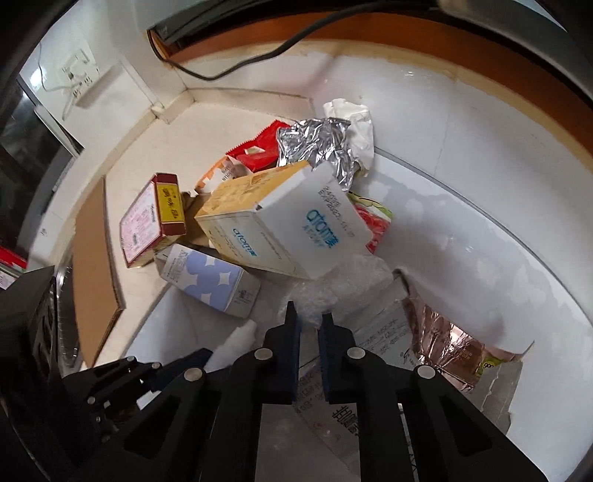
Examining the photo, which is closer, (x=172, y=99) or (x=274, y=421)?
(x=274, y=421)

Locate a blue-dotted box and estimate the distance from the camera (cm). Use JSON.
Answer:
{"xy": [208, 278], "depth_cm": 15.1}

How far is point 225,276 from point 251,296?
0.088 feet

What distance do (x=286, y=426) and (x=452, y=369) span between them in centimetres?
12.4

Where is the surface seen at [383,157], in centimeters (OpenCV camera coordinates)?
(7.4, -9.2, 19.9)

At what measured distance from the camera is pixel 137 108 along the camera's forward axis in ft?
1.386

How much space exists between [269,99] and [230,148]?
0.082 meters

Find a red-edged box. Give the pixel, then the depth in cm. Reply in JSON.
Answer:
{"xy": [148, 218], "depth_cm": 15.5}

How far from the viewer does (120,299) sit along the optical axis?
209 mm

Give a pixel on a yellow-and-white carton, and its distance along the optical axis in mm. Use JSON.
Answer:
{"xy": [282, 230], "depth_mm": 95}

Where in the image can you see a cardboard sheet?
[93,267]

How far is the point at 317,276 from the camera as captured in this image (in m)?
0.105

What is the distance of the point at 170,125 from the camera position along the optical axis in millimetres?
361

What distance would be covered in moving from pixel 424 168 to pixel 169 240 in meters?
0.227

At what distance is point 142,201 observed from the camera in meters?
0.158

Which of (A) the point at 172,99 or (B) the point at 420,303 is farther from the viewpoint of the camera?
(A) the point at 172,99

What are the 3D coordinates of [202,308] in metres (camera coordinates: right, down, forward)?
(-0.090, 0.049, 0.180)

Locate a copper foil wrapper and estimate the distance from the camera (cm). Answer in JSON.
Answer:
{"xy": [451, 345], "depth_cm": 12.6}

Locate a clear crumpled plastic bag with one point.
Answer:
(344, 281)

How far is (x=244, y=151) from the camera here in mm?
218

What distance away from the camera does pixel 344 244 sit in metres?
0.104

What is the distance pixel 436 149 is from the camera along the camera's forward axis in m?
0.149

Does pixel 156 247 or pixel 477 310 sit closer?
pixel 477 310
